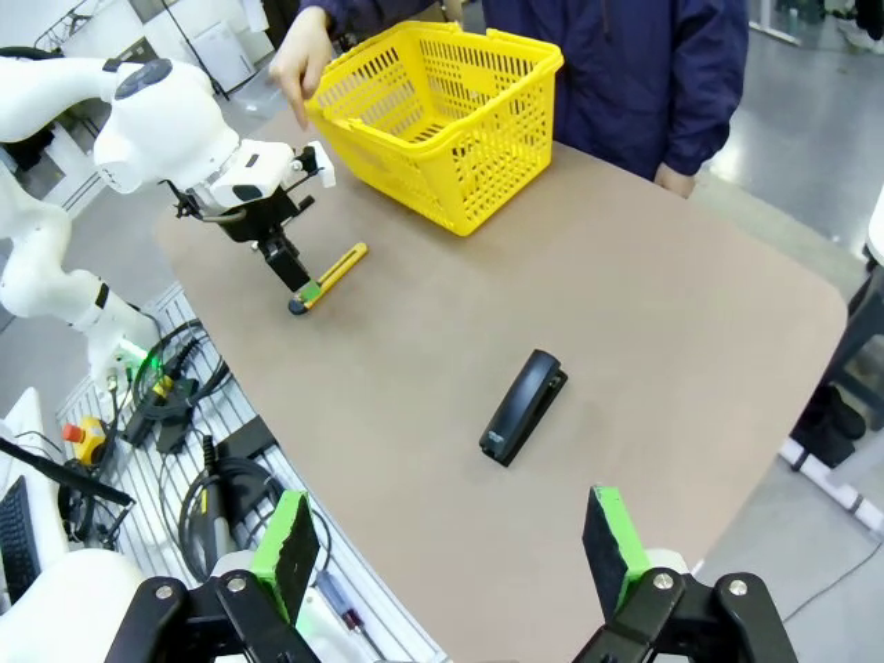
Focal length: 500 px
At full length, the stapler seen at column 524, row 405 measures close to 11.7 cm.
The stapler seen at column 524, row 405 has a depth from the camera of 48.0 cm.
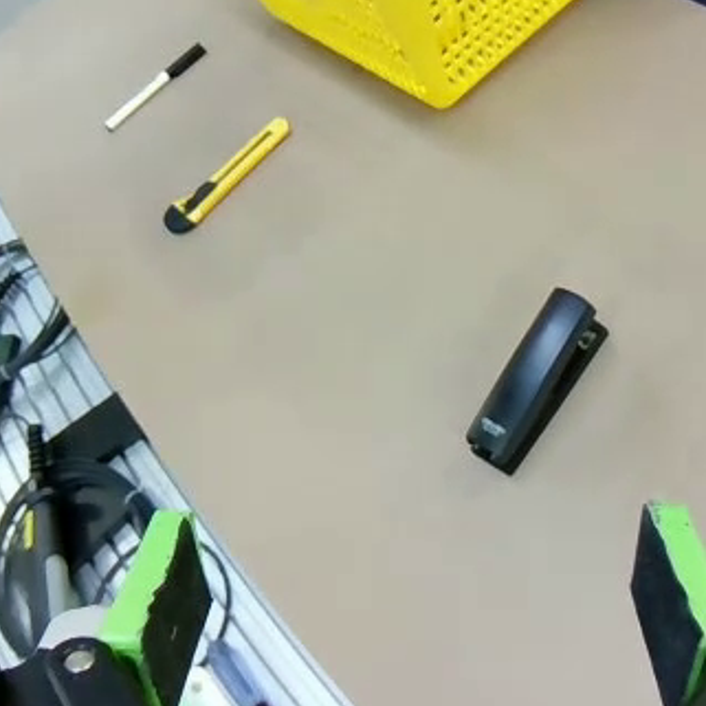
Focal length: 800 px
At full length, the black stapler seen at column 537, row 377 measures close to 11.7 cm.
The black stapler seen at column 537, row 377 has a depth from the camera of 48.1 cm.
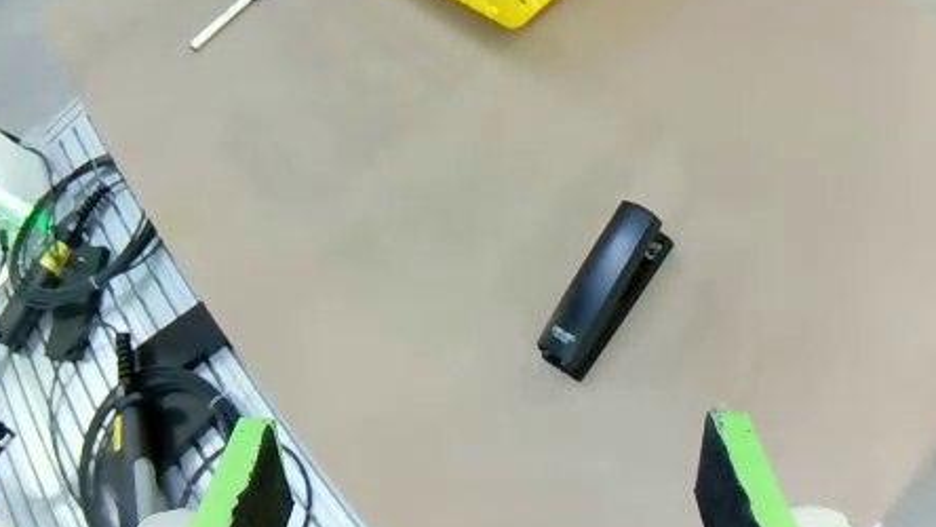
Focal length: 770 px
The stapler seen at column 606, row 285 has a depth from the camera of 48.0 cm.
